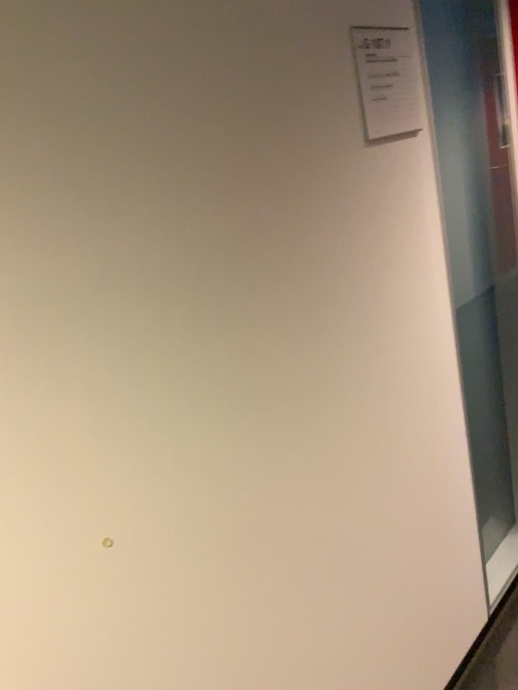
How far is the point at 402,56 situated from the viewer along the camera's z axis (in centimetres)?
124

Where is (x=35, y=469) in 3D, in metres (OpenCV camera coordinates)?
(-0.28, 0.16, 0.71)

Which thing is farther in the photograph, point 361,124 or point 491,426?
point 491,426

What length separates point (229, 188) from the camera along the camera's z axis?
915 mm

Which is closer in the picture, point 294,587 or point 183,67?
point 183,67

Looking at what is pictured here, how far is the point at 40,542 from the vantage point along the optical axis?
719 millimetres

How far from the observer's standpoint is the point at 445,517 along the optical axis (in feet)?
4.97

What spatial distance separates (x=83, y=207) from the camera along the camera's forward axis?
0.74m

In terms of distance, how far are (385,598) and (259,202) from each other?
0.95 meters

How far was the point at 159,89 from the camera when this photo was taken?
2.66 ft

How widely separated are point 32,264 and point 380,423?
83 cm

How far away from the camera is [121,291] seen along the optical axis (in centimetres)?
79

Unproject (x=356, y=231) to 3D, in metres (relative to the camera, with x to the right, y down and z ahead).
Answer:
(0.20, -0.21, 1.16)

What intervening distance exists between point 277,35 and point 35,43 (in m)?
0.45

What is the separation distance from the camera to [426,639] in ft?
4.85

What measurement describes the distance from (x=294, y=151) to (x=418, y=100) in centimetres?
47

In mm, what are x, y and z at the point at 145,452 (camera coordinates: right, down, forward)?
(-161, 166, 826)

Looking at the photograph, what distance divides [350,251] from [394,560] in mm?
732

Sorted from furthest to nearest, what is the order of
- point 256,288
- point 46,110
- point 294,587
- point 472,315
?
point 472,315 > point 294,587 > point 256,288 > point 46,110

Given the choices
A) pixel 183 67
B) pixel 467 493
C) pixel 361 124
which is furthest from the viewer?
pixel 467 493

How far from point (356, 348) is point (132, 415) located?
1.78ft

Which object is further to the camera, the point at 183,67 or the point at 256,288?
the point at 256,288

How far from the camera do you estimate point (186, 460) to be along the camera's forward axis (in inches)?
34.6
